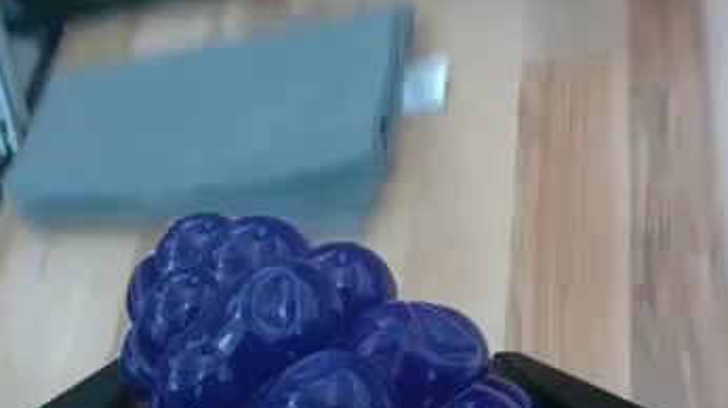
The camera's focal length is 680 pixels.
Say the depth of pixel column 672, row 324. Answer in millimeters. A rough figure will do. Just the number.

259

Using depth, how far is pixel column 604, row 13 from pixel column 529, row 217 in millimeters? A rough figure will do. Just the number.

106

Give me the depth of pixel column 47, row 261. Answer in millimeters. A rough figure will do. Just the number.

376

Distance, pixel column 533, row 375 to pixel column 47, row 261 in millimeters? A rough figure will do. Just the number.

348

How far is pixel column 529, row 217 from where the picture was taken in millimeters? A rough figure will do. Just the number.

297

what depth is pixel column 604, row 13 at
Answer in millimeters. A rough figure will do. Just the number.

335

closest to cam between pixel column 24, row 41 and pixel column 83, row 301?

pixel column 83, row 301

How far does pixel column 533, row 375 lie from the point of view of this shot in millimeters? A rough figure will do. Just the number.

97

